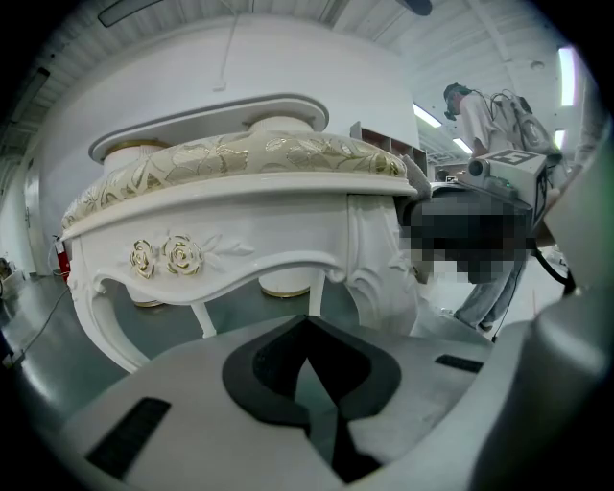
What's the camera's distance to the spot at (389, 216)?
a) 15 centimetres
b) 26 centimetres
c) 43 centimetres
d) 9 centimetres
d)
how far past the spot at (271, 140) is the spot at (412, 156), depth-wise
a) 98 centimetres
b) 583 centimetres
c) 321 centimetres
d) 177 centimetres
a)
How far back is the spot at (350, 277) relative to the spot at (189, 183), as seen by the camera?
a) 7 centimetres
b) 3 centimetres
b)
